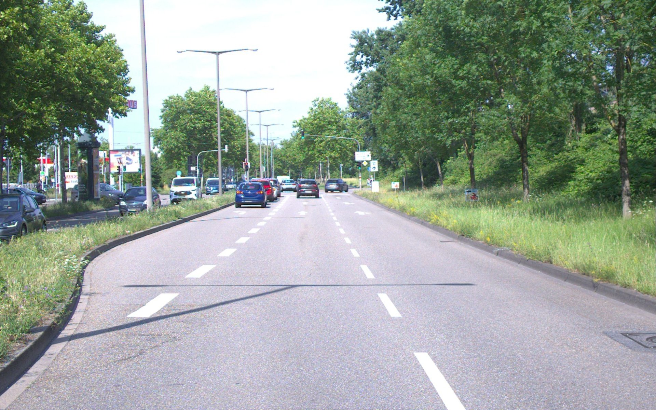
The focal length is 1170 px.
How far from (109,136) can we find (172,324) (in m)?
60.9

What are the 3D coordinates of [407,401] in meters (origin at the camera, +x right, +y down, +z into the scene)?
(0.58, 1.42, 8.31)

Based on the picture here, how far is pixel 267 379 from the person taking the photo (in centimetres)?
913

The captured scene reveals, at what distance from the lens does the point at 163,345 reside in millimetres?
11077

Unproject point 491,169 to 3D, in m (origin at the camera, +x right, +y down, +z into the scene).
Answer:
(10.69, -2.00, 75.32)

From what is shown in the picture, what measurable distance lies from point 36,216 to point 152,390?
2266cm

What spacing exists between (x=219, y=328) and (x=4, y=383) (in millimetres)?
4236

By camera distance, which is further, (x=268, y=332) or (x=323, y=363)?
(x=268, y=332)

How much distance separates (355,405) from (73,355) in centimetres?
331

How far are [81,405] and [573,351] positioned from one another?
4897 millimetres

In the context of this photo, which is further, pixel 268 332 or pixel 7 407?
pixel 268 332

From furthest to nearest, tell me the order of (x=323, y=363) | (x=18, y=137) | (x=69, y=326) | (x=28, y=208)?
(x=18, y=137), (x=28, y=208), (x=69, y=326), (x=323, y=363)

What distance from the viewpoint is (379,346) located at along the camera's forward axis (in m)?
11.1

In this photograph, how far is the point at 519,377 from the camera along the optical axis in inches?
364

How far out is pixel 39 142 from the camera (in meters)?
62.1

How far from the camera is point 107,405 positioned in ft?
26.1

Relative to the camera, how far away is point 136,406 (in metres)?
8.03

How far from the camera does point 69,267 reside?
15457mm

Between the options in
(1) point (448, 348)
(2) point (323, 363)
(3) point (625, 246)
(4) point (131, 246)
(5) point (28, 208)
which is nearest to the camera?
(2) point (323, 363)

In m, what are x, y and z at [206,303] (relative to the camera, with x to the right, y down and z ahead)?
(-1.52, 1.31, 14.96)

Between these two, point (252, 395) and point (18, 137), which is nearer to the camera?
point (252, 395)

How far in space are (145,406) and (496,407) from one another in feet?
7.90

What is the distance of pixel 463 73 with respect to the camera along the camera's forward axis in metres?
43.9
